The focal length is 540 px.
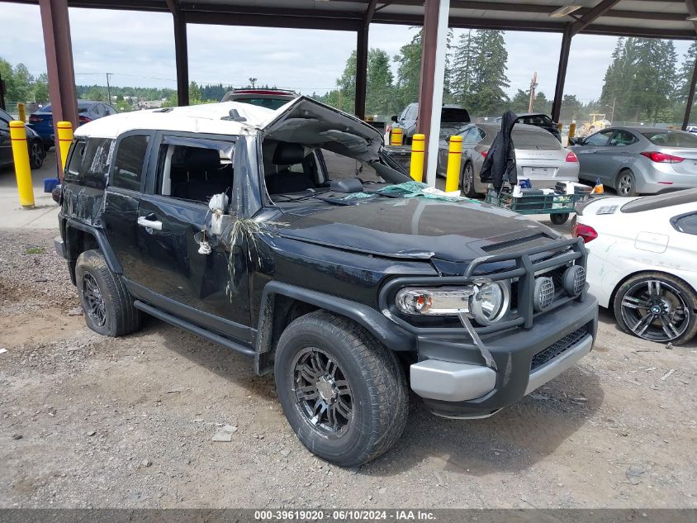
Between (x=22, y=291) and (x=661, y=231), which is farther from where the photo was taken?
(x=22, y=291)

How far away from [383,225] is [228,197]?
1.06 meters

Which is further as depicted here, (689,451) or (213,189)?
(213,189)

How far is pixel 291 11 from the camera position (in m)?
17.9

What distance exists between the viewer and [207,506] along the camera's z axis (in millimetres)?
2737

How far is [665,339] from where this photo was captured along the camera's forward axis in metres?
4.74

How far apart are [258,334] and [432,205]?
1.49 m

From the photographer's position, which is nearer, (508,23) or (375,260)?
(375,260)

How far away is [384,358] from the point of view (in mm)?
2752

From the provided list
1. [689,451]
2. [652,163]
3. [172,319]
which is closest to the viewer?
[689,451]

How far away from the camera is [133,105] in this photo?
30.3m

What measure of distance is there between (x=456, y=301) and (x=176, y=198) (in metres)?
2.25

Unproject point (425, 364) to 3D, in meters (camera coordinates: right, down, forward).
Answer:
(0.37, 0.50, 2.59)

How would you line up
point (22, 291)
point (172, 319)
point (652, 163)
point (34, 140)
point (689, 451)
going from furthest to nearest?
1. point (34, 140)
2. point (652, 163)
3. point (22, 291)
4. point (172, 319)
5. point (689, 451)

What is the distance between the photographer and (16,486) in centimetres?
286

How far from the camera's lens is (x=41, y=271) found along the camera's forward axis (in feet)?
21.3

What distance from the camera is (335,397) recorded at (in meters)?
2.99

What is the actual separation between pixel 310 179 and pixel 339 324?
199 cm

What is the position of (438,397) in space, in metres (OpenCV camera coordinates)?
(0.43, 0.65, 2.58)

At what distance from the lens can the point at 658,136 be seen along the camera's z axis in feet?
34.7

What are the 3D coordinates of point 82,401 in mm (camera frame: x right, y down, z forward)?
(-1831, 962, 3720)

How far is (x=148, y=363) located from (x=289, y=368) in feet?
5.64

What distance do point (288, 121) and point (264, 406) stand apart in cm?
195
